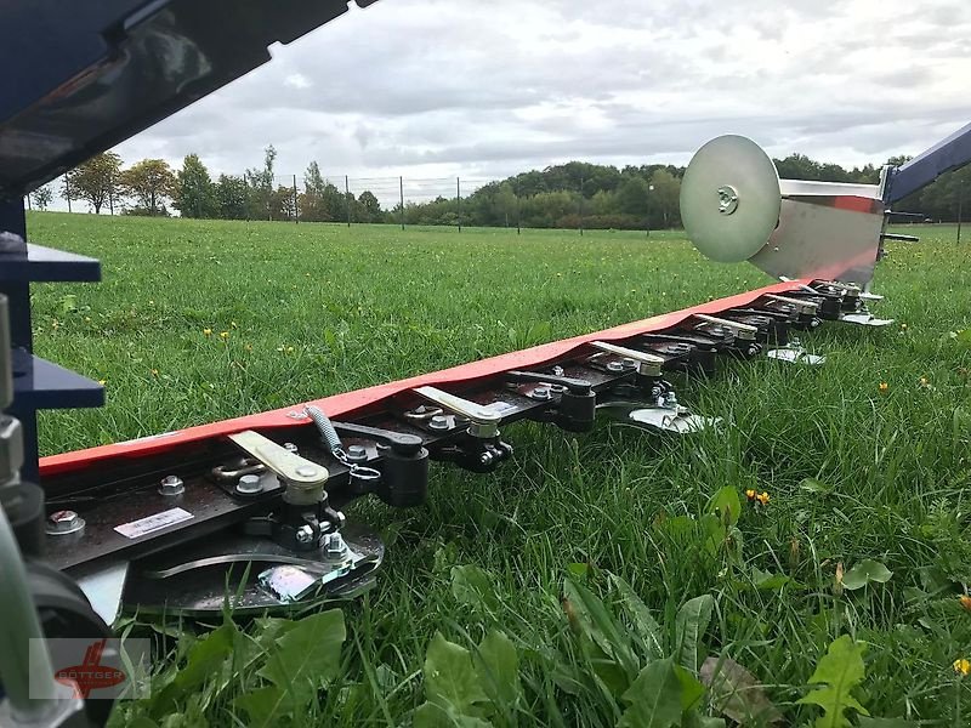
Let's figure out how wide the white plastic disc is. Use centimetres. Number only. -> 38
What distance is the white plastic disc from the camera at? Use centimetres. Number only. -> 349
